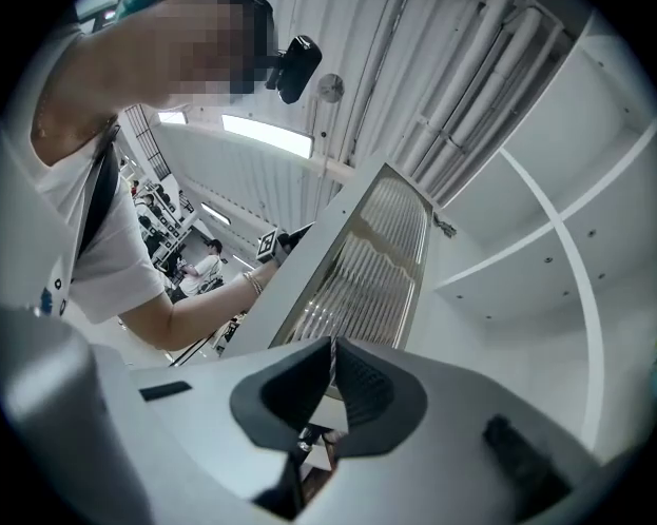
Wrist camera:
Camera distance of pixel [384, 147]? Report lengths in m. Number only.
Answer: 1.24
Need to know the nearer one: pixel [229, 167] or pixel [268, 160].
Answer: pixel [268, 160]
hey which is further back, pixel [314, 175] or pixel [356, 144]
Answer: pixel [314, 175]
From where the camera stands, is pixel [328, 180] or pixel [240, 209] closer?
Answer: pixel [328, 180]
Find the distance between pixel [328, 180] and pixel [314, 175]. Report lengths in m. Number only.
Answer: 0.20
